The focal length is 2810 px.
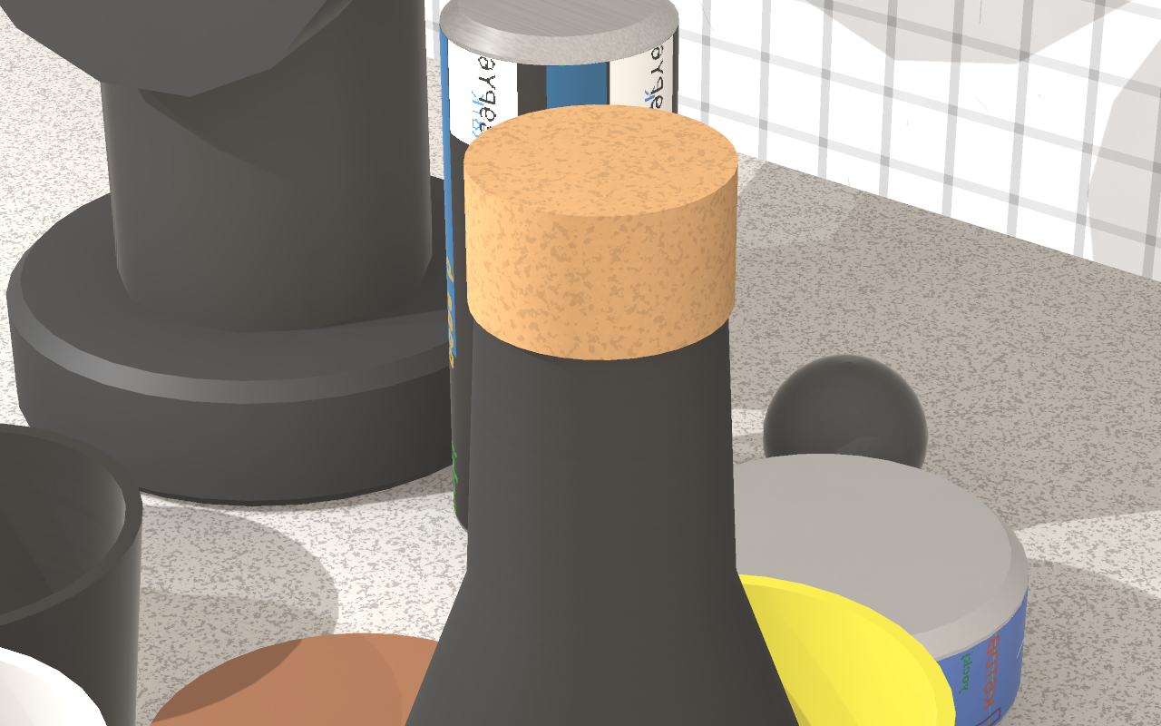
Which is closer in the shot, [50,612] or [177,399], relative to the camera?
[50,612]

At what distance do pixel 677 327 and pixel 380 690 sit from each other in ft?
1.064

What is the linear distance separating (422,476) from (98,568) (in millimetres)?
229

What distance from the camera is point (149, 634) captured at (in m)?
0.640

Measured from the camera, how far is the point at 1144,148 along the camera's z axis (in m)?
0.949

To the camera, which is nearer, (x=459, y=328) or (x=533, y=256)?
(x=533, y=256)

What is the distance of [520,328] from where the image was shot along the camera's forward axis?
0.996 feet

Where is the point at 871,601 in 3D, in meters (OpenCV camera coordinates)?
(0.061, 0.050, 0.587)

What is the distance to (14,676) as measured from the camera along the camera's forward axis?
43.8 centimetres

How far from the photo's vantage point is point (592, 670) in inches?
12.56

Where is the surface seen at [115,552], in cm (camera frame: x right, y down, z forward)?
(-7.9, 3.2, 48.0)

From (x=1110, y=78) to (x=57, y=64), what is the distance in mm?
354

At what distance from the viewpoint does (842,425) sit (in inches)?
25.95

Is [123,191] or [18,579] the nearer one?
[18,579]

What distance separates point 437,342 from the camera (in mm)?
691

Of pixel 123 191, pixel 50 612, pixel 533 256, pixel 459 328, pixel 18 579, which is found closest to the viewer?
pixel 533 256

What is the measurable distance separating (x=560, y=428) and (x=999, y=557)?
12.23 inches

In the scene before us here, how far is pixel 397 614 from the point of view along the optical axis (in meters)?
0.647

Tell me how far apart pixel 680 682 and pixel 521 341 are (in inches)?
1.82

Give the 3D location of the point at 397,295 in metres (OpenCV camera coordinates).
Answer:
(-0.046, -0.017, 0.711)

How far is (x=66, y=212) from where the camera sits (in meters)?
0.840

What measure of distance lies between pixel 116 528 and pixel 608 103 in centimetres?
16.1

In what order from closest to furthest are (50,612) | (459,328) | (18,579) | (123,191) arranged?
(50,612), (18,579), (459,328), (123,191)
